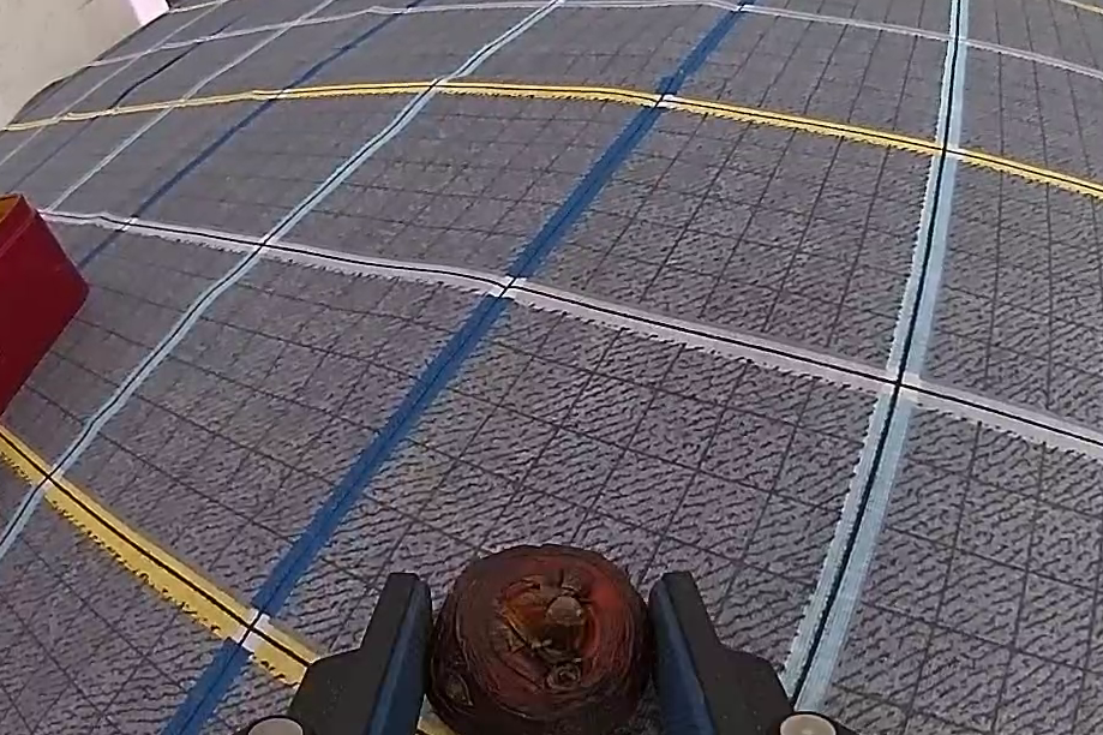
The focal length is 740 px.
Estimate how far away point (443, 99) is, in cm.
29.1
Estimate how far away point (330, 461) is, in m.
0.170
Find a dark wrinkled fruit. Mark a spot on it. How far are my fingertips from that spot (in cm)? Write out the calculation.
Where the fingertips would meet: pixel (545, 609), depth ≈ 12.9 cm
Dark wrinkled fruit: pixel (539, 649), depth ≈ 10.6 cm
Ahead = object depth − fingertip depth = 10.6 − 12.9 = -2.3 cm
Right of the fingertips ≈ -0.1 cm
Down from the fingertips ≈ 0.0 cm
Straight-line distance = √(ahead² + right² + down²) = √((-2.3)² + (-0.1)² + 0.0²) = 2.3 cm
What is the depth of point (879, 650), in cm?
11.6
